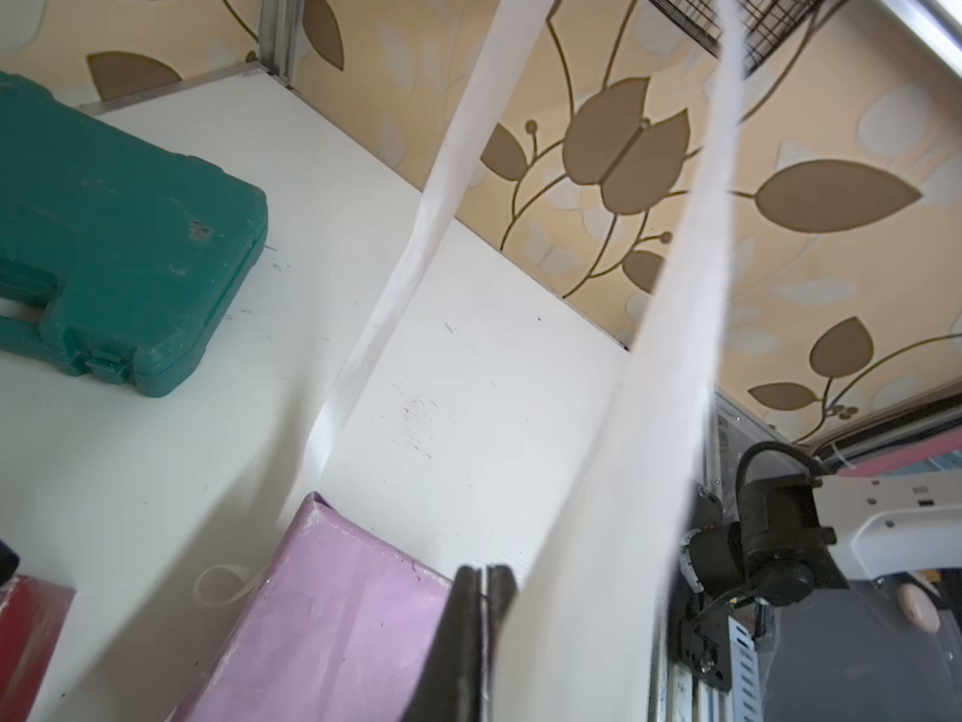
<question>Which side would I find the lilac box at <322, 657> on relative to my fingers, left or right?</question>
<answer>Left</answer>
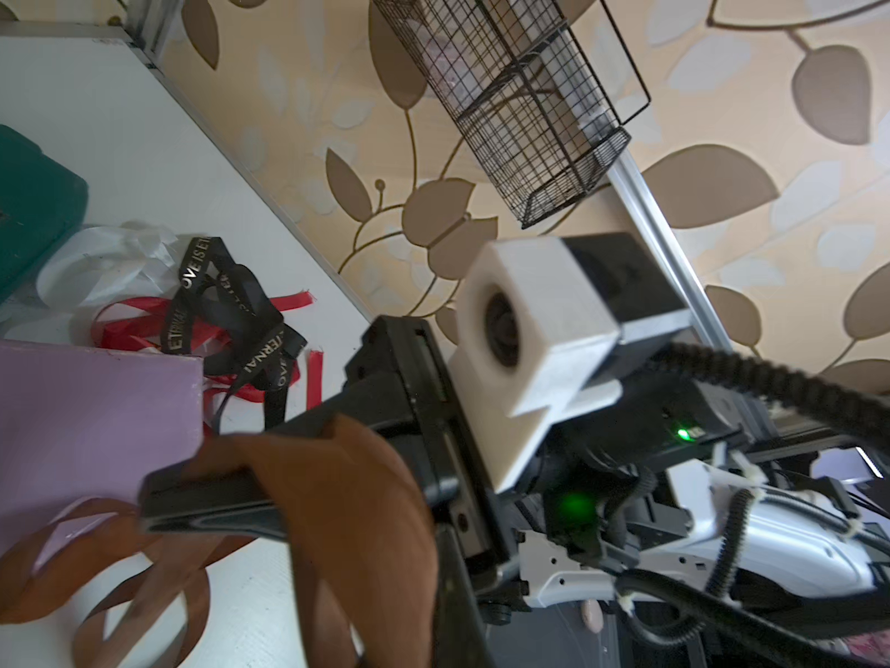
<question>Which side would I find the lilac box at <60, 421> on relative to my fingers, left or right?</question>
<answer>Left</answer>
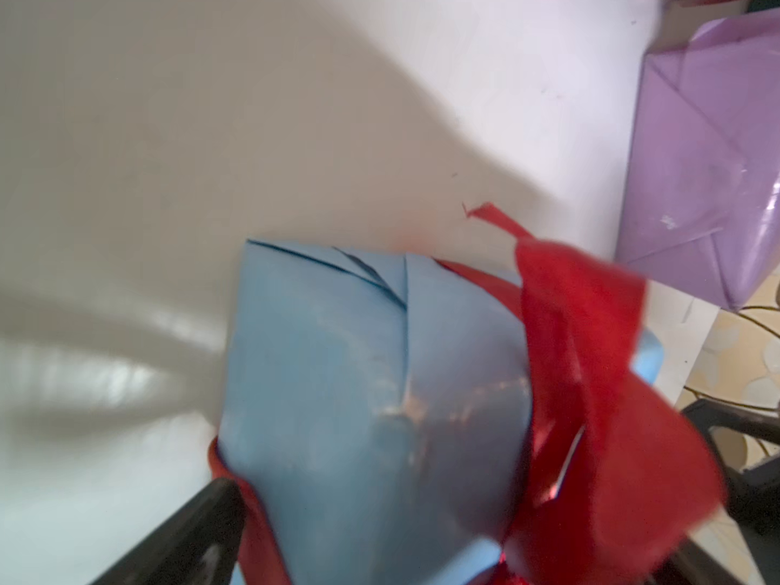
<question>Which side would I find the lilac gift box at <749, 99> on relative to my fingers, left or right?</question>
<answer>Right</answer>
